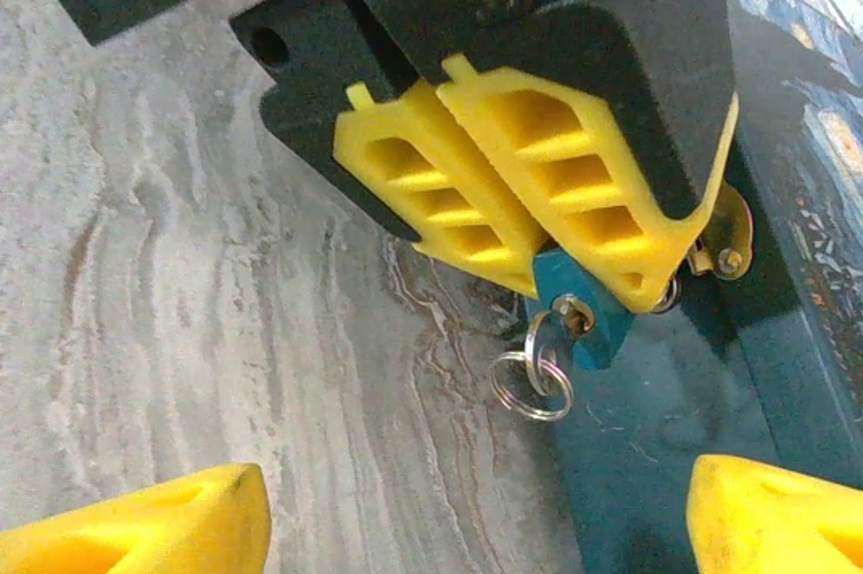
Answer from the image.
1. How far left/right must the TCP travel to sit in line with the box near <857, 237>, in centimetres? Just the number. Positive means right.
9.1
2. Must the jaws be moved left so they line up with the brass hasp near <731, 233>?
no
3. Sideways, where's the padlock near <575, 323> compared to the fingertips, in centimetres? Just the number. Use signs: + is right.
1.8
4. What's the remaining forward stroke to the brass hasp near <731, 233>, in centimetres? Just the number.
4.7
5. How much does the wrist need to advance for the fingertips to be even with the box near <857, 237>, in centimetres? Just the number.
6.7
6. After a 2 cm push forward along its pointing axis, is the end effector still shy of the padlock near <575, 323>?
yes
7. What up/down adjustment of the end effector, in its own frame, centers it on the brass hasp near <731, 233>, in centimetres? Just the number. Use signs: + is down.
-2.1
